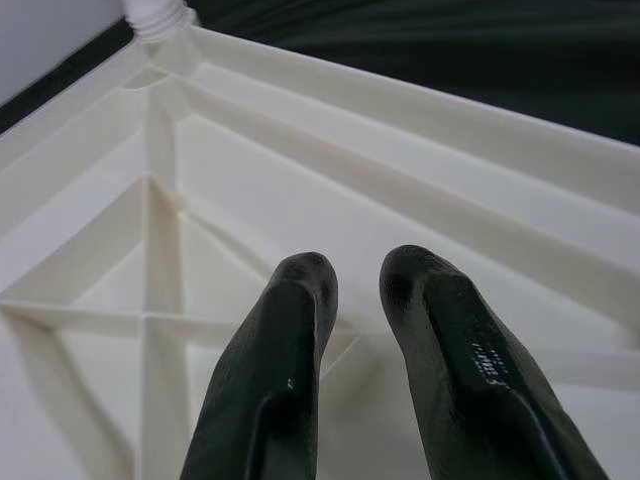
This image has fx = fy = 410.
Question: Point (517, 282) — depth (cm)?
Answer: 12.9 cm, roughly.

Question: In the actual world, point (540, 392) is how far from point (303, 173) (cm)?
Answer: Close to 14.0 cm.

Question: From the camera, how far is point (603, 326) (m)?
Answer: The depth is 0.116 m.

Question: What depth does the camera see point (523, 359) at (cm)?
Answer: 6.2 cm.

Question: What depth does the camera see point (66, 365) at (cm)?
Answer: I'd say 14.9 cm.

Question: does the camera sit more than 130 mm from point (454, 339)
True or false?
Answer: false

